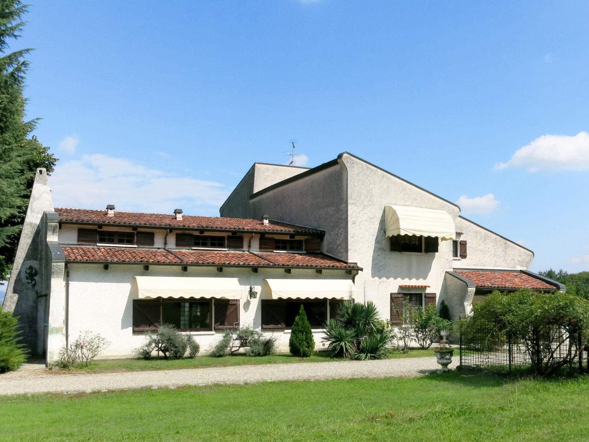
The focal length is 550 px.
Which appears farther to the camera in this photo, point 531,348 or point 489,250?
point 489,250

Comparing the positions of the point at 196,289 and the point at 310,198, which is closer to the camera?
the point at 196,289

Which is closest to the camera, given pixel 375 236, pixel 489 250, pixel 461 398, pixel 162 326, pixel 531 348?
pixel 461 398

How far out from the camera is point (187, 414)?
1092 centimetres

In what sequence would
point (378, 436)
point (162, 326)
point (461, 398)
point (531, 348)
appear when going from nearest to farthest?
point (378, 436), point (461, 398), point (531, 348), point (162, 326)

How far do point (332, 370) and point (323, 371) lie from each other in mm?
443

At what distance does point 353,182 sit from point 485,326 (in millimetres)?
12356

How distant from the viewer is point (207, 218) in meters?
29.3

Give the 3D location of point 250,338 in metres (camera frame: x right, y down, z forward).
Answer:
(-1.77, 4.79, 22.65)

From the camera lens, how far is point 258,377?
16.8m

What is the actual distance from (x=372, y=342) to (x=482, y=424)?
13.1 meters

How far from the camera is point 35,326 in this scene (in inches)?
1000

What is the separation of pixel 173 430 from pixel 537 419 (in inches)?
248

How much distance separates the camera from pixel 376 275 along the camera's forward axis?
26956 mm

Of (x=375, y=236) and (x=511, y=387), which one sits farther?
(x=375, y=236)

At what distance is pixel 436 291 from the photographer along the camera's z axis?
28.2 metres

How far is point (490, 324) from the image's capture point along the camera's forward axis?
1570 cm

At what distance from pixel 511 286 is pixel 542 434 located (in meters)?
21.4

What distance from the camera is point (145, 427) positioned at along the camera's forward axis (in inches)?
383

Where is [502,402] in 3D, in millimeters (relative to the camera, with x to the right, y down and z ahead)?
(4372, 3815, 11406)

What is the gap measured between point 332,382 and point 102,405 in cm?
612

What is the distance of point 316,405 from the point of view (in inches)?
456

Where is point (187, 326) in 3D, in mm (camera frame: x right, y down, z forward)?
(-4420, 4397, 23186)
